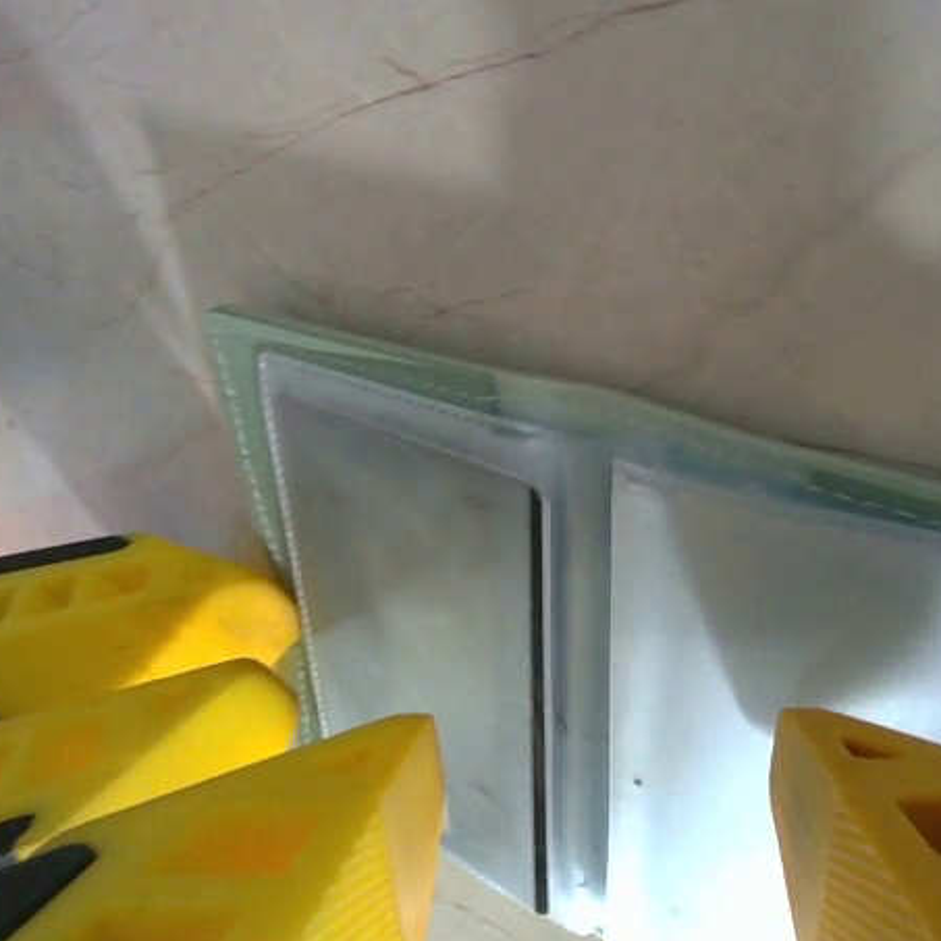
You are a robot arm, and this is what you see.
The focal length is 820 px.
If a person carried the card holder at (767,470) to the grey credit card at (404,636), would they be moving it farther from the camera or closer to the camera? farther
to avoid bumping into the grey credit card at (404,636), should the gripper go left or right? right
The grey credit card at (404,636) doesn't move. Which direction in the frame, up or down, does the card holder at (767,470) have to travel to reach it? down
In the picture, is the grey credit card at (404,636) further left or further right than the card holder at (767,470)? left
